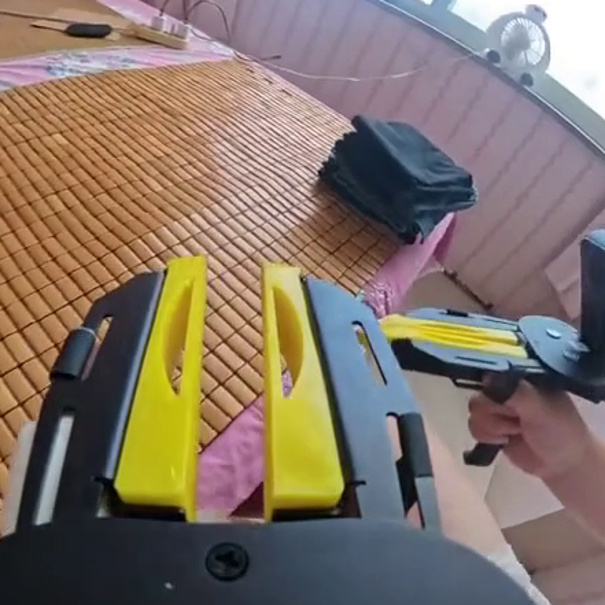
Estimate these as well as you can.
Range to the spot at pixel (x=419, y=87)? Roughly is fine. Answer in a sentence.
Answer: The scene depth at the spot at pixel (x=419, y=87) is 1.6 meters.
What's the depth of the spot at pixel (x=457, y=297) in this frame? Roughly is fine. Answer in a sentence.
Answer: Measured from the camera, the spot at pixel (x=457, y=297) is 2.0 meters away.
What's the depth of the spot at pixel (x=70, y=113) in this frame? Roughly is fine. Answer in a sentence.
Answer: The image puts the spot at pixel (x=70, y=113) at a depth of 0.7 meters.
Please identify which of the spot at pixel (x=255, y=41) and the spot at pixel (x=170, y=563) is nearest the camera. Answer in a sentence.
Answer: Between the spot at pixel (x=255, y=41) and the spot at pixel (x=170, y=563), the one more in the foreground is the spot at pixel (x=170, y=563).
